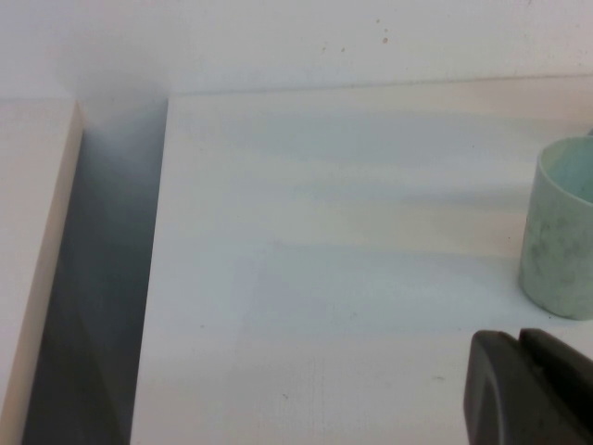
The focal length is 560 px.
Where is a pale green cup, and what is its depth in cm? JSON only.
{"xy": [565, 233], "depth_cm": 29.7}
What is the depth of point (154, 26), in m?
0.577
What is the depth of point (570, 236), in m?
0.295
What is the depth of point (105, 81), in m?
0.608
